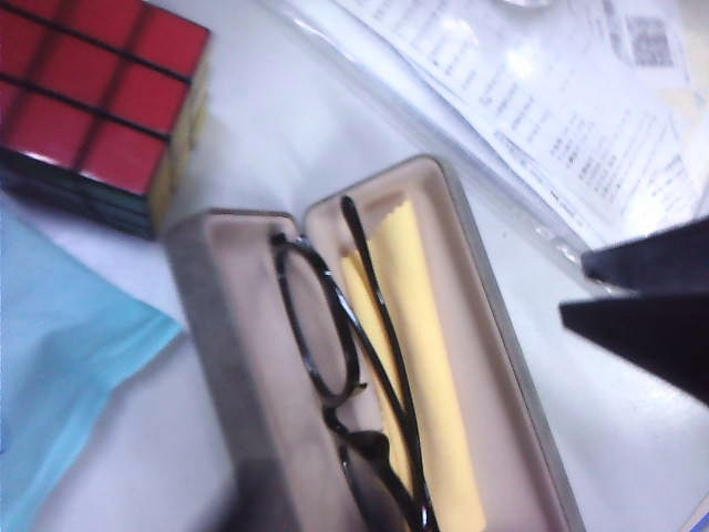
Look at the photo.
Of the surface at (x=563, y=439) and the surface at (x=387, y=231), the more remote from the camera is the surface at (x=563, y=439).
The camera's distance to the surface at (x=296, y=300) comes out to 18.2cm.
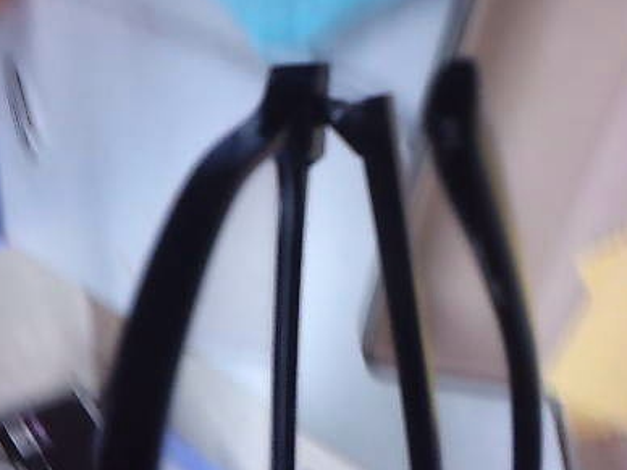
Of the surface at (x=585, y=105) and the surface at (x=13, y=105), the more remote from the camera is the surface at (x=13, y=105).
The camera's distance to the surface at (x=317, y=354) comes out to 33.6cm.
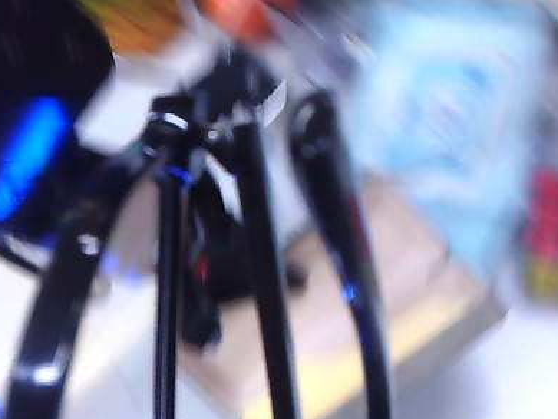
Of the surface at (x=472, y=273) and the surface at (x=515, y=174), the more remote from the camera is the surface at (x=515, y=174).
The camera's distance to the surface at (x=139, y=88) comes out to 60.8cm.
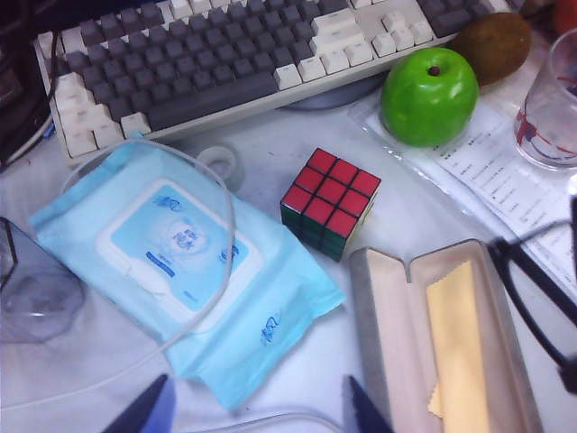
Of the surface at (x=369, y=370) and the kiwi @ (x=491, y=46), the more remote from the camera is the kiwi @ (x=491, y=46).
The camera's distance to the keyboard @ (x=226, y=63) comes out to 37.6cm.
